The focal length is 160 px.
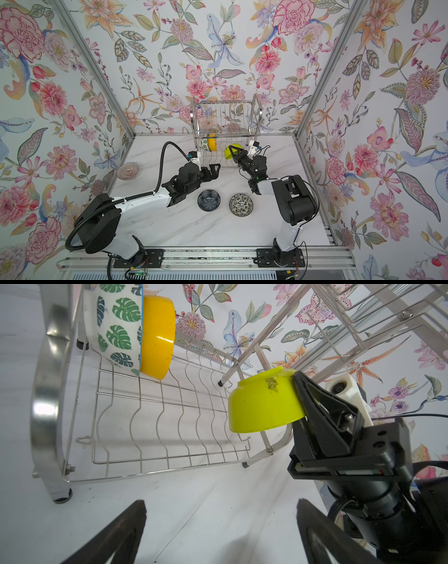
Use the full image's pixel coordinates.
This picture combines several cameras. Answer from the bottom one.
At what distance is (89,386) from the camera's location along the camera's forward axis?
0.813ft

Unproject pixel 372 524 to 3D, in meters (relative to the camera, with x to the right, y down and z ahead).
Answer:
(0.154, 0.099, 0.160)

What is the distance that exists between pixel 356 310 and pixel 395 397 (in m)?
0.296

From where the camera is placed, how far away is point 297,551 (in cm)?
35.0

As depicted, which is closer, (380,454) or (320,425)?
(380,454)

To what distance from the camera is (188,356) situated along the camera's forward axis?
441 millimetres

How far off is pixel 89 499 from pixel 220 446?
0.752 feet

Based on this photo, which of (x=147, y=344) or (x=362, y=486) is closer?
(x=362, y=486)

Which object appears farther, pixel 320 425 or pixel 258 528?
pixel 258 528

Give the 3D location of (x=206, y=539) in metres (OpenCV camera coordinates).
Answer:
(-0.024, 0.176, 0.247)

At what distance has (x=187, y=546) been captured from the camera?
0.228 meters

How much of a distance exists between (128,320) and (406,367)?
699 millimetres

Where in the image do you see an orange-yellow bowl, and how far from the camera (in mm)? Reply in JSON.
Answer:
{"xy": [157, 338], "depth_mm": 197}

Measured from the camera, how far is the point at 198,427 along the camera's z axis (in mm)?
343

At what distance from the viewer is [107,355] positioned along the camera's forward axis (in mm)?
192

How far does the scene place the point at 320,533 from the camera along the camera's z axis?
7.5 centimetres

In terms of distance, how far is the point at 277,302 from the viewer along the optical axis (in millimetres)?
465

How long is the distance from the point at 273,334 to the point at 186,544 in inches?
23.86

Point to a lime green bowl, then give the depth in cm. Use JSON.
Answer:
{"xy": [264, 405], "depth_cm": 15.8}

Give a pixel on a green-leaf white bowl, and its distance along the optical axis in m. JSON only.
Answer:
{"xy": [114, 330], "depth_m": 0.171}
